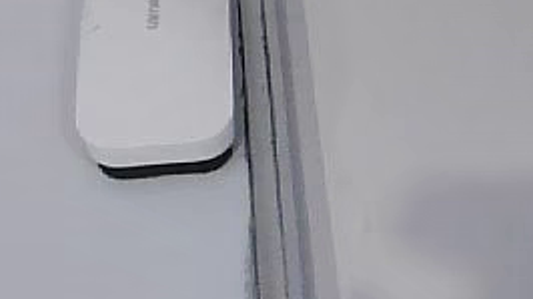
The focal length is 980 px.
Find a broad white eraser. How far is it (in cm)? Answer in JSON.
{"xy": [153, 75], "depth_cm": 39.4}
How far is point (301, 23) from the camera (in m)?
0.452
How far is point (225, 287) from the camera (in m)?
0.360
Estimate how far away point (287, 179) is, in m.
0.389
